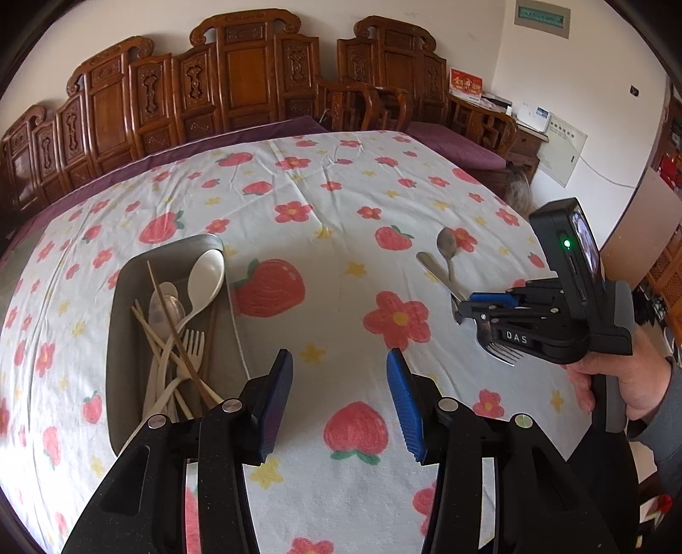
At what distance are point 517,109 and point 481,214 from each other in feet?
5.493

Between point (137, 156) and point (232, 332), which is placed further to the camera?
point (137, 156)

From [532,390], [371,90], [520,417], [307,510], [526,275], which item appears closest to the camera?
[520,417]

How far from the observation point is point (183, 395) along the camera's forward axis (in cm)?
18.1

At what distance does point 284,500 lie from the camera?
0.142 metres

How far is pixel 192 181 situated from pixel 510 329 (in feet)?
1.765

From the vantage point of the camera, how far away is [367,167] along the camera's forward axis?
1.547 ft

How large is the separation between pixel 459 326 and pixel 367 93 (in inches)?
29.44

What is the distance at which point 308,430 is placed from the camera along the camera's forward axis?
18.0 centimetres

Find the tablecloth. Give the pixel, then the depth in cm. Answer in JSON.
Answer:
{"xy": [324, 200], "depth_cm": 37.9}

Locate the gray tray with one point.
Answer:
[115, 341]

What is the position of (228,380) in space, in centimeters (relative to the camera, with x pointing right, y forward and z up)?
(-9.5, 19.9, -7.7)

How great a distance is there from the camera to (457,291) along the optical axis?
0.280 meters

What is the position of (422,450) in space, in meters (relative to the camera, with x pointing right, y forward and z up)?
(0.023, 0.062, -0.046)

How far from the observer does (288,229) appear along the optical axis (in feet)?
1.083

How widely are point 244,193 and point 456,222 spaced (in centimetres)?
34.2

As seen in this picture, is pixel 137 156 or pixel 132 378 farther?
pixel 137 156

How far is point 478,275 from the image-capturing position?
0.988 ft

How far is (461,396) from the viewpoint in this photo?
20.2cm
